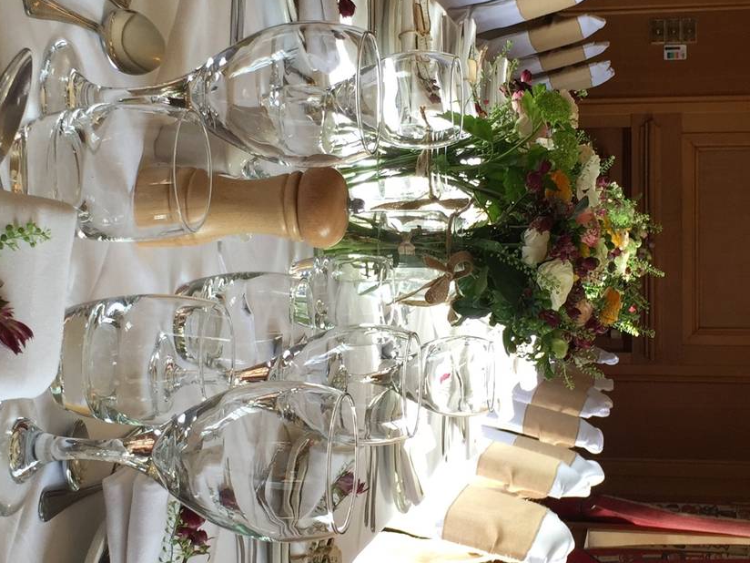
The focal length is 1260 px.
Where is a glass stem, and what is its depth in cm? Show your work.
Position in the image: (76, 448)
Edges: (10, 448), (152, 450)
Apparent size = √((152 − 10)² + (450 − 448)²) = 142 px
Actual size ≈ 7.3 cm
Depth = focal length × actual size / apparent size = 1260 × 7.3 / 142 = 64.8 cm
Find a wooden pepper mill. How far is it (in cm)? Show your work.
Position in the image: (249, 206)
Edges: (135, 202), (346, 208)
Apparent size = √((346 − 135)² + (208 − 202)²) = 211 px
Actual size ≈ 12.2 cm
Depth = focal length × actual size / apparent size = 1260 × 12.2 / 211 = 72.9 cm
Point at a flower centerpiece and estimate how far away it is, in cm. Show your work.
Position in the image: (526, 230)
Edges: (409, 150), (630, 333)
Apparent size = √((630 − 409)² + (333 − 150)²) = 287 px
Actual size ≈ 23.6 cm
Depth = focal length × actual size / apparent size = 1260 × 23.6 / 287 = 103.6 cm
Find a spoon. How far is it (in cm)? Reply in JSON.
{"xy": [5, 113], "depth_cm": 63.0}
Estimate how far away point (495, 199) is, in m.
1.047
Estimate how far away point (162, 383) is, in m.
0.652
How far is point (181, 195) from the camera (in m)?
0.639
